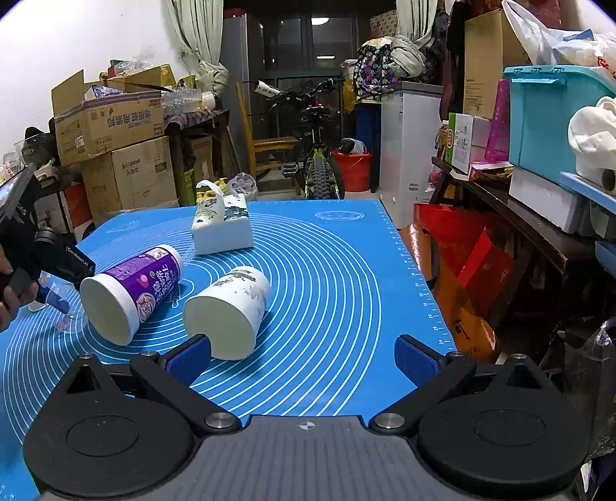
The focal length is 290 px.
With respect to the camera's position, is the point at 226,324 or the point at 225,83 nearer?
the point at 226,324

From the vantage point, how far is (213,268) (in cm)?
39.3

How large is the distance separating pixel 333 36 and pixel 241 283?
3357mm

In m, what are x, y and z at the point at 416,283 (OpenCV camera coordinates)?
(0.137, 0.016, 0.345)

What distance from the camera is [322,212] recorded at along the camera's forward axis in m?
0.56

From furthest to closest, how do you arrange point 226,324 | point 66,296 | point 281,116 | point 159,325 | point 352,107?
point 281,116
point 352,107
point 66,296
point 159,325
point 226,324

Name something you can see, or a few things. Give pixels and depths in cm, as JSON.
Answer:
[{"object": "white paper cup", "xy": [230, 304], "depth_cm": 22.1}]

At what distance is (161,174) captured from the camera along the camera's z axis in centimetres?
120.1

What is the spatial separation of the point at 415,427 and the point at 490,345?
0.69 meters

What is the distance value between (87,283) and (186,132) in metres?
1.47

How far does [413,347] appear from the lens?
0.12 m

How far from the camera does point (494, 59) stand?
600 mm

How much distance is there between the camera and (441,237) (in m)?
0.99

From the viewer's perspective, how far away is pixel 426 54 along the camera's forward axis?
4.809ft

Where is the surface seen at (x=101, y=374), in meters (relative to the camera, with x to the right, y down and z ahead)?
(-0.062, 0.031, 0.066)

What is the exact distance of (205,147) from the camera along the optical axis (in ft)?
5.41

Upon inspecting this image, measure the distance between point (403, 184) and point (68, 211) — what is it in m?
1.69

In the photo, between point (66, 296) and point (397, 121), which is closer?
point (66, 296)
